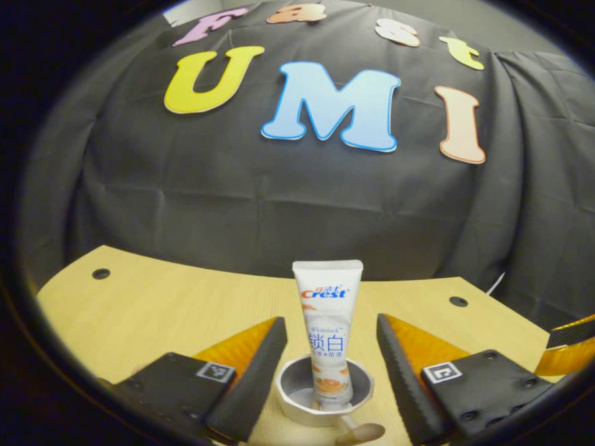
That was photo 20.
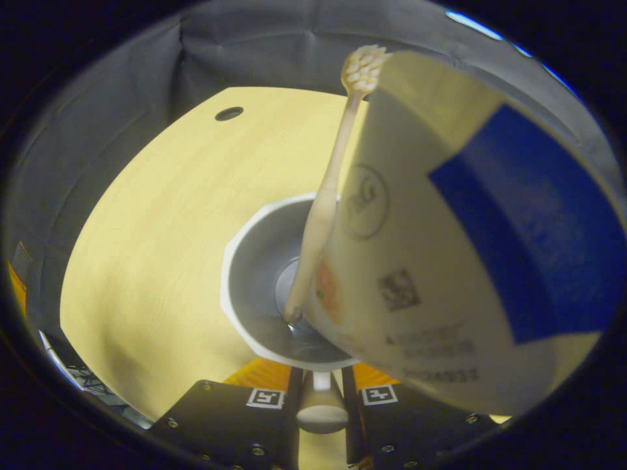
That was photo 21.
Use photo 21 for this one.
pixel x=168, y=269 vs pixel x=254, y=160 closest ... pixel x=168, y=269
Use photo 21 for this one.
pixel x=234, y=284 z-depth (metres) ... 0.082
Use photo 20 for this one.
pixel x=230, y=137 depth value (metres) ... 0.586
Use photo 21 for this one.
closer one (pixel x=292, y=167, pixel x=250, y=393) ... pixel x=250, y=393
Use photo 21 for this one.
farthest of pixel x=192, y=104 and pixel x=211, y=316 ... pixel x=192, y=104
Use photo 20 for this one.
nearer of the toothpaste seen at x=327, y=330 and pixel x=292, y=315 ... toothpaste seen at x=327, y=330
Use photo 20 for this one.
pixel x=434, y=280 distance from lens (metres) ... 0.544
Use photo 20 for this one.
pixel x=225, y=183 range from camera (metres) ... 0.604
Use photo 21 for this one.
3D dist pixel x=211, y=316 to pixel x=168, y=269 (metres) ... 0.078
